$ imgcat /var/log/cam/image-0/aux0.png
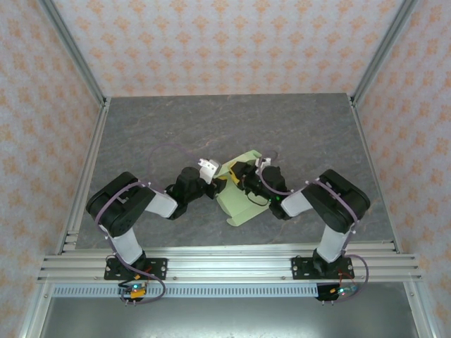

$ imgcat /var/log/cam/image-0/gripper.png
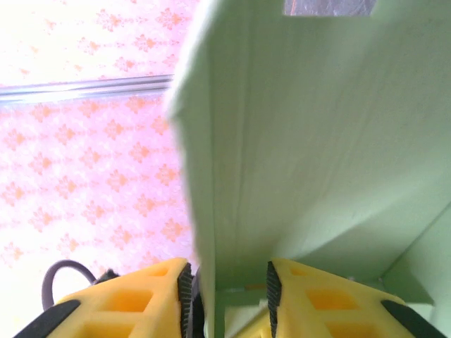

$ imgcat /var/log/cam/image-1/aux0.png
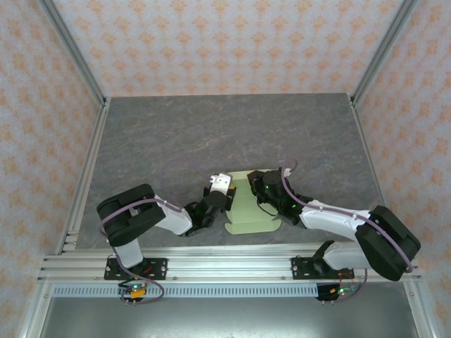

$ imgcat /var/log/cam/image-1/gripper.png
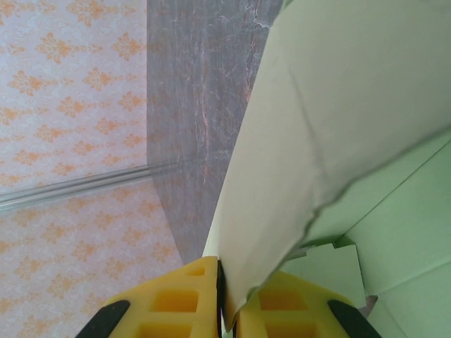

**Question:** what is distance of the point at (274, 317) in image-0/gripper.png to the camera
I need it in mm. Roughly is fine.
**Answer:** 83 mm

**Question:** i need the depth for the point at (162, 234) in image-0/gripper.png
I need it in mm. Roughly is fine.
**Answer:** 675 mm

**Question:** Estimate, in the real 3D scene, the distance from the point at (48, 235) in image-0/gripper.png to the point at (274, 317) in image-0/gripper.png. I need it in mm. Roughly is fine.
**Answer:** 726 mm

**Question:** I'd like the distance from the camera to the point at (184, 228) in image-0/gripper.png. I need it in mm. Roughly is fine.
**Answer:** 685 mm

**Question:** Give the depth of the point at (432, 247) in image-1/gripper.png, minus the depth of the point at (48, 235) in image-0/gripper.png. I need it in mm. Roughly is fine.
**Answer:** -524 mm

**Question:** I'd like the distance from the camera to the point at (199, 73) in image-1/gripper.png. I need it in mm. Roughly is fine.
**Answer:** 336 mm

